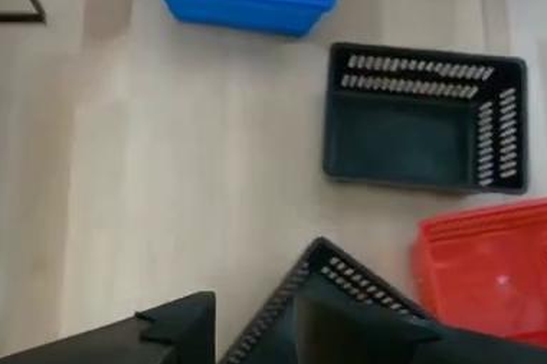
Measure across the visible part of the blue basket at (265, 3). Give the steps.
Real size: about 14.8 cm
Opposite edges: (167, 5), (333, 5)
Apparent size = 333 - 167 = 166 px
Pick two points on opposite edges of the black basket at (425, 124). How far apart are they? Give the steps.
Real size: about 11.4 cm
Opposite edges: (423, 187), (434, 52)
Apparent size = sqrt((434 - 423)^2 + (187 - 52)^2) = 135 px
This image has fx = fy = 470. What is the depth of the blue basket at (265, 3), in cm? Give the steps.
Distance = focal length * real size / apparent size = 470 * 14.8 / 166 = 41.9 cm
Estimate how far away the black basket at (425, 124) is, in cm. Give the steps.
Distance = focal length * real size / apparent size = 470 * 11.4 / 135 = 39.7 cm
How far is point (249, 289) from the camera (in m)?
0.390
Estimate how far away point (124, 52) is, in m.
0.442
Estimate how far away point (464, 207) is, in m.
0.412
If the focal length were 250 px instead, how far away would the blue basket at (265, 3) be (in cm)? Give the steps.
Distance = focal length * real size / apparent size = 250 * 14.8 / 166 = 22.3 cm
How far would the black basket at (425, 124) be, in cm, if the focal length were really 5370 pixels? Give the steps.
Distance = focal length * real size / apparent size = 5370 * 11.4 / 135 = 453.5 cm
